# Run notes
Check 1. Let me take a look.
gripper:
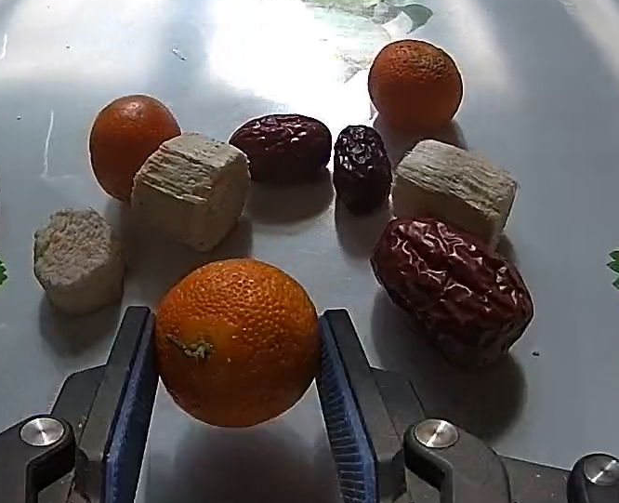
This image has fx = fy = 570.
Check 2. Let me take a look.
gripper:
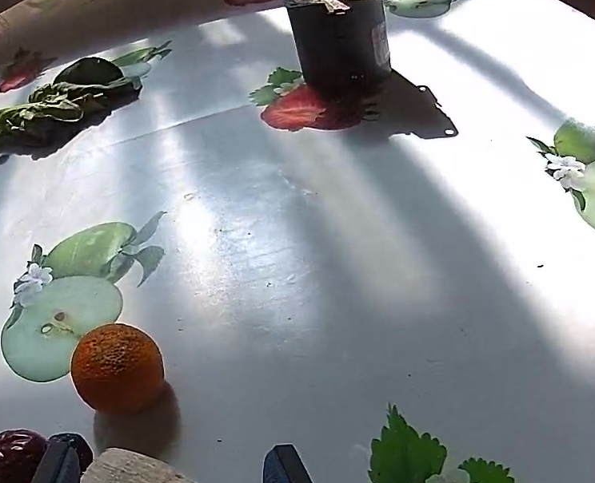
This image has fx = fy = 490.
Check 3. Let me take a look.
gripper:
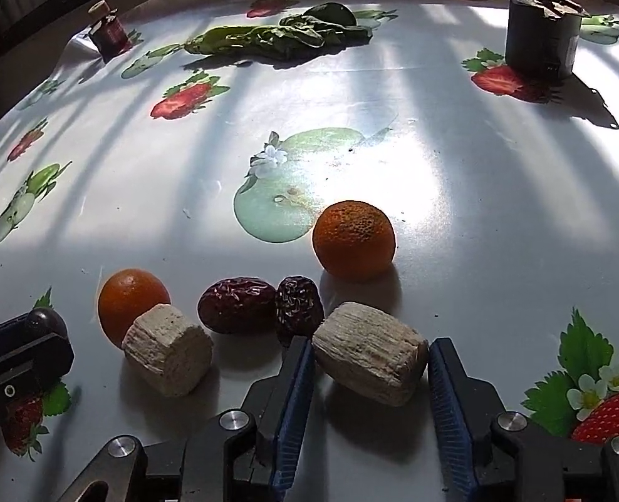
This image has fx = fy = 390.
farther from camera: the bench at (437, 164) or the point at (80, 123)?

the point at (80, 123)

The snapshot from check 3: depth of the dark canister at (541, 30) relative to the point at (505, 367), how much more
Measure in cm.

about 8.6 centimeters

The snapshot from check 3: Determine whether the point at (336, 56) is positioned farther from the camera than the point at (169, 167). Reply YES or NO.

YES

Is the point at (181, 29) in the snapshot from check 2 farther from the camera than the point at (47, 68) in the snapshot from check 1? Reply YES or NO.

YES

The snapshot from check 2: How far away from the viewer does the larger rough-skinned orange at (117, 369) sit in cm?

about 14.1 centimeters

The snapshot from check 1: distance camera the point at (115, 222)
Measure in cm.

about 17.6 centimeters

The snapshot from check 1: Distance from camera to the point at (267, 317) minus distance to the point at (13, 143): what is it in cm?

about -9.1 centimeters

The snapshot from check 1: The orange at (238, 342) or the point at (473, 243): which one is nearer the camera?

the orange at (238, 342)

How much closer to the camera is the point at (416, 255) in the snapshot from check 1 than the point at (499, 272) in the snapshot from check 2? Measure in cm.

4.0 centimeters

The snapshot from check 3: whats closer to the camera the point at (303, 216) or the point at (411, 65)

the point at (303, 216)

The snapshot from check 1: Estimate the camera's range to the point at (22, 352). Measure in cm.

about 15.0 centimeters

